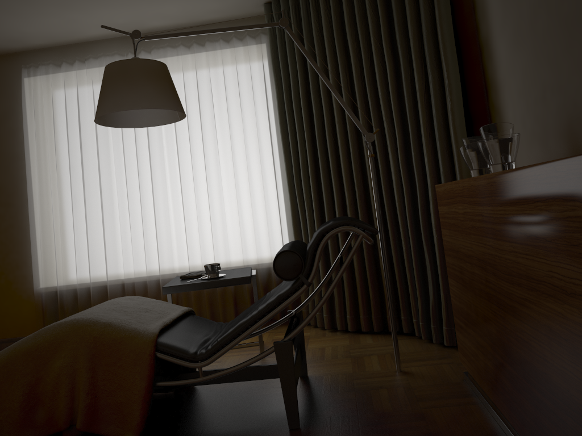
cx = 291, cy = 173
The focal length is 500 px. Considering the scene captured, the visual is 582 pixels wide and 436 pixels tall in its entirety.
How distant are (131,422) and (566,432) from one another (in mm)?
1566

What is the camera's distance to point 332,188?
3.49 m

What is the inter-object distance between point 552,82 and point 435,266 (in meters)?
1.27

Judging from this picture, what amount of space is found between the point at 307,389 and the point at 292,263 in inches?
30.0

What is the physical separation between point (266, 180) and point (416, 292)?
4.79 ft

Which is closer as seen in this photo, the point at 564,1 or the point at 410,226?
the point at 564,1

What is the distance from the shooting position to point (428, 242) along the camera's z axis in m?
2.88

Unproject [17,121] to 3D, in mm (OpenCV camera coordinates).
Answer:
(-2305, -436, 4229)

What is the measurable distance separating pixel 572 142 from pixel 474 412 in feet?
3.62

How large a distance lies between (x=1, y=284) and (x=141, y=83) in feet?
9.08

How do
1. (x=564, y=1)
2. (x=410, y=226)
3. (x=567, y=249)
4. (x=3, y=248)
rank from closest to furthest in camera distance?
1. (x=567, y=249)
2. (x=564, y=1)
3. (x=410, y=226)
4. (x=3, y=248)

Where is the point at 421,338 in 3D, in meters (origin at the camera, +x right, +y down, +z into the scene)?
(0.79, 1.00, 3.04)

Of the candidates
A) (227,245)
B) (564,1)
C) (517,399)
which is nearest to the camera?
(517,399)

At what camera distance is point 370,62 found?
3.22 metres

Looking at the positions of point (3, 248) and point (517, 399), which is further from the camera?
point (3, 248)

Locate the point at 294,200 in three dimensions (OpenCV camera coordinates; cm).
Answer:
(3, 21, 378)

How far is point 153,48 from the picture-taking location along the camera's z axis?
408 cm

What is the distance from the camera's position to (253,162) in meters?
3.96

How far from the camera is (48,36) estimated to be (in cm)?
401

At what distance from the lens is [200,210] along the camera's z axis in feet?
13.0

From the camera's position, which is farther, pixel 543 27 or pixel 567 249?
pixel 543 27

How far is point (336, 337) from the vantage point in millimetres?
3294

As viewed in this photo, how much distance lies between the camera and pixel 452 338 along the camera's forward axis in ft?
9.01
